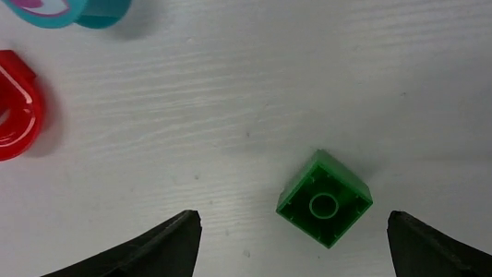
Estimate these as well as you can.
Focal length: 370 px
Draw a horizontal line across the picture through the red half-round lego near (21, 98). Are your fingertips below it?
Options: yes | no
yes

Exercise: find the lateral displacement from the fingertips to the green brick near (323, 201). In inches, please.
0.6in to the right.

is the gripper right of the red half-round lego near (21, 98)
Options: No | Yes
Yes

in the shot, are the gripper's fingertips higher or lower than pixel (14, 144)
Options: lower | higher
lower

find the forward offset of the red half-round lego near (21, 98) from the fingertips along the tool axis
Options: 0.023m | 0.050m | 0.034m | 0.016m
0.050m

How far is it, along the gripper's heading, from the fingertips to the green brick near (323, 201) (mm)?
18mm.

